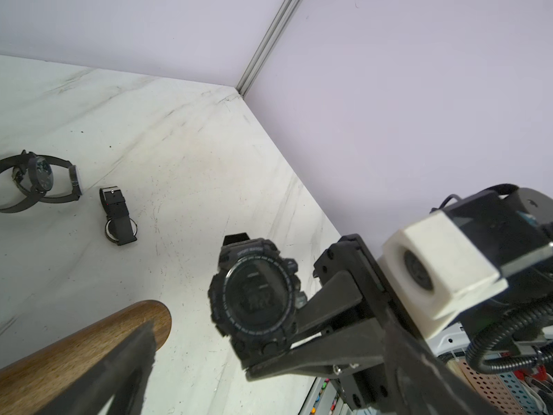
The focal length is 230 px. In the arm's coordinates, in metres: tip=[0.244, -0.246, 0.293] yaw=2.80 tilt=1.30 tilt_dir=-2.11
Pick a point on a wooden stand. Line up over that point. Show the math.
Wooden stand: pixel (82, 351)
Where the gripper would land: (126, 405)
Offset right in the image ≈ -0.062 m
Offset up in the image ≈ 0.024 m
Image right, in the arm's axes = (cos(yaw), sin(yaw)) = (cos(2.80), sin(2.80)) = (-0.942, 0.335)
Image up, in the arm's axes = (-sin(yaw), cos(yaw)) = (-0.335, -0.942)
Move = offset right * image right + offset up * image up = -0.062 * (-0.942, 0.335) + 0.024 * (-0.335, -0.942) = (0.050, -0.043) m
New position = tip + move = (0.244, -0.246) + (0.050, -0.043) = (0.294, -0.289) m
Length of the move = sqrt(0.050^2 + (-0.043)^2) = 0.066 m
Lined up already (within 0.02 m)? 0.066 >= 0.02, so no
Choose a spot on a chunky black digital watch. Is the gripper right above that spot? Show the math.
Chunky black digital watch: pixel (255, 291)
Where the gripper would land: (126, 405)
Offset right in the image ≈ 0.005 m
Offset up in the image ≈ 0.028 m
Image right, in the arm's axes = (cos(yaw), sin(yaw)) = (cos(2.80), sin(2.80)) = (-0.942, 0.335)
Image up, in the arm's axes = (-sin(yaw), cos(yaw)) = (-0.335, -0.942)
Move = offset right * image right + offset up * image up = 0.005 * (-0.942, 0.335) + 0.028 * (-0.335, -0.942) = (-0.014, -0.025) m
New position = tip + move = (0.244, -0.246) + (-0.014, -0.025) = (0.230, -0.271) m
Length of the move = sqrt((-0.014)^2 + (-0.025)^2) = 0.029 m
Lined up (within 0.02 m)? 0.029 >= 0.02, so no
